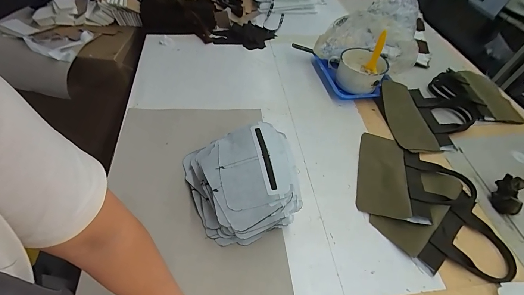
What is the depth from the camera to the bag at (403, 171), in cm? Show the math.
Edges: (358, 169), (475, 199)
Real size parallel to the image plane ≈ 29.9 cm
Apparent size = √((475 - 358)² + (199 - 169)²) = 121 px
Focal length ≈ 260 px
Depth = focal length × real size / apparent size = 260 × 29.9 / 121 = 64.2 cm
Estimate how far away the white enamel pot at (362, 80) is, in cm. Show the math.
Edges: (336, 70), (388, 70)
Real size parallel to the image plane ≈ 17.1 cm
Apparent size = 388 - 336 = 52 px
Depth = focal length × real size / apparent size = 260 × 17.1 / 52 = 85.5 cm
